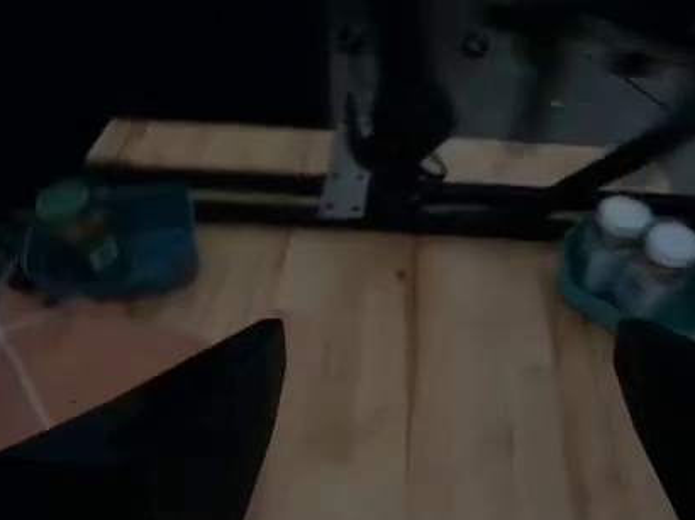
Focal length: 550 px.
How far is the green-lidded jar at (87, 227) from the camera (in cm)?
50.6
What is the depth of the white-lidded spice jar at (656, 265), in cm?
52.4
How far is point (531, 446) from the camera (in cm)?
47.2
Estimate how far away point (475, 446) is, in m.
0.470
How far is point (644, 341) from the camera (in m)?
0.098
